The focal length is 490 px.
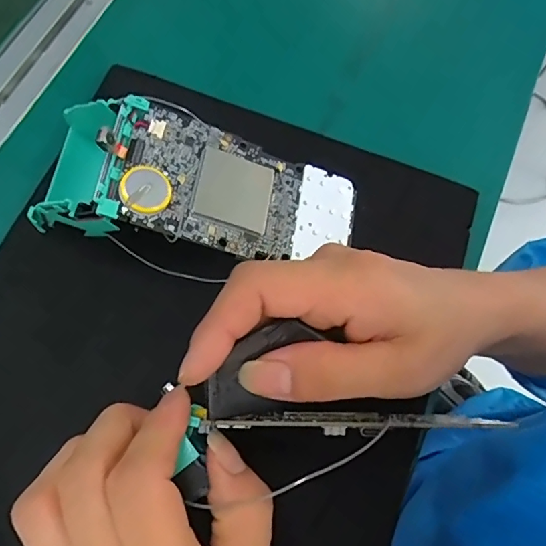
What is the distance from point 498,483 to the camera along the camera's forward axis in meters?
0.23

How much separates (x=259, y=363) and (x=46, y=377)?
14.2 centimetres

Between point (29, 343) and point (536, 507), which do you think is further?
point (29, 343)

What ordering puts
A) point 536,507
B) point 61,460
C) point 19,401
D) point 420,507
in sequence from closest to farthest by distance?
point 61,460
point 536,507
point 19,401
point 420,507

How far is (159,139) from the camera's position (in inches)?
9.79

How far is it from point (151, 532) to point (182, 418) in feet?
0.12

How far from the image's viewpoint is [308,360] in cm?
17.1

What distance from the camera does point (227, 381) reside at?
0.18m

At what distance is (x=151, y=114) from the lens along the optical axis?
252 mm

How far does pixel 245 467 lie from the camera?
177 millimetres

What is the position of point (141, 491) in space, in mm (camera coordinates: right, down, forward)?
(-39, 65, 144)

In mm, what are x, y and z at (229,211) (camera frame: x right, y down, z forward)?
(-22, -32, 254)

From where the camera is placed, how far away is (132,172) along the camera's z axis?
239mm

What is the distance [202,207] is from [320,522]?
168 mm

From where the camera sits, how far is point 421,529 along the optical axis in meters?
0.31

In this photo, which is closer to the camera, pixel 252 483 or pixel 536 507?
pixel 252 483

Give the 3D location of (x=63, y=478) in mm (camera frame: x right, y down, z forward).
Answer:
(-64, 63, 150)

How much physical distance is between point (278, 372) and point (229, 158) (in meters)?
0.14

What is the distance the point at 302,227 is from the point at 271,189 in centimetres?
2.7

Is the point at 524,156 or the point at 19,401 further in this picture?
the point at 524,156

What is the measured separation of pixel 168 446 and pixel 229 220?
127 mm

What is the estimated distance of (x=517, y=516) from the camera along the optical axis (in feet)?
0.69

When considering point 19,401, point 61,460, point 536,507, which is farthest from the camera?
point 19,401
